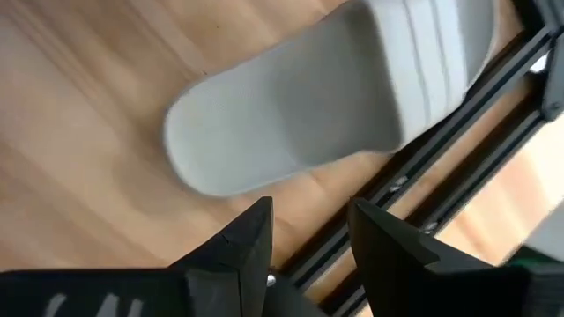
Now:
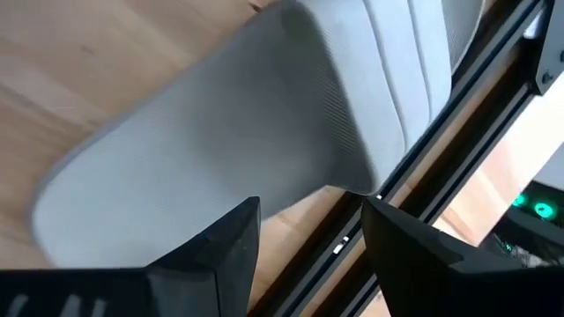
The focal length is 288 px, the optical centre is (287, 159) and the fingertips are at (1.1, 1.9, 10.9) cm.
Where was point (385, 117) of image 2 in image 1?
[413, 89]
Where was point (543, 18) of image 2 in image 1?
[547, 59]
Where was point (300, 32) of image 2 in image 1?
[358, 20]
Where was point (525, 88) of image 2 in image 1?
[535, 115]
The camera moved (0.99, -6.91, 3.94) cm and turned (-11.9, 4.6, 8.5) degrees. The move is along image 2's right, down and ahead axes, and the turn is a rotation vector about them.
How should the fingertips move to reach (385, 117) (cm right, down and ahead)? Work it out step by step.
In image 1: (413, 89)
Lens distortion: small
Without the rotation = (413, 89) rotated by (11.9, -4.6, -8.5) degrees = (379, 7)
Shift in y = 7 − 117 = -110 px
Pixels from centre = 7 − 159 = -152 px
Depth = (focal length × move down − pixels from centre × move ahead) / shift = (288 × (-6.91) − (-152) × 3.94) / (-110) = (-1990.08 − (-598.88)) / (-110) = -1391.2 / (-110) = 12.6 cm
Right of the camera = (x − centre x) × depth / focal length = (385 − 287) × 12.6 / 288 = 4.3 cm
Down from the camera = (y − centre y) × depth / focal length = (117 − 159) × 12.6 / 288 = -1.8 cm
Offset = (right, down, depth) − fingertips = (4.3, -1.8, 12.6) − (1.1, 1.9, 10.9) = (3.2, -3.7, 1.7) cm
Between the fingers? no
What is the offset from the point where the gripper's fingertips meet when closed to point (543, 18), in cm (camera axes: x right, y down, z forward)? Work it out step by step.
In image 1: (547, 59)
Lens distortion: small
Without the rotation = (547, 59) rotated by (11.9, -4.6, -8.5) degrees = (511, -44)
Shift in y = -44 − 18 = -62 px
Pixels from centre = -44 − 159 = -203 px
Depth = (focal length × move down − pixels from centre × move ahead) / shift = (288 × (-6.91) − (-203) × 3.94) / (-62) = (-1990.08 − (-799.82)) / (-62) = -1190.26 / (-62) = 19.2 cm
Right of the camera ≈ 17.3 cm
Down from the camera ≈ -9.5 cm
Offset = (right, down, depth) − fingertips = (17.3, -9.5, 19.2) − (1.1, 1.9, 10.9) = (16.2, -11.4, 8.3) cm
Between the fingers? no
